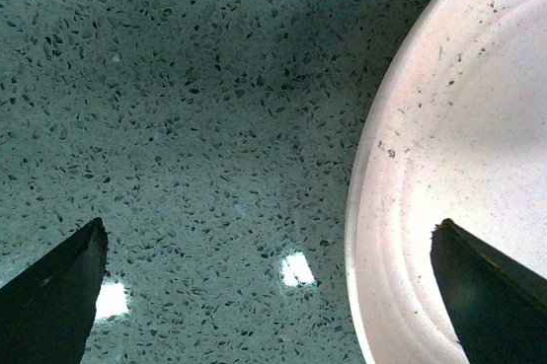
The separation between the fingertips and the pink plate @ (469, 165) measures 8.7 cm.
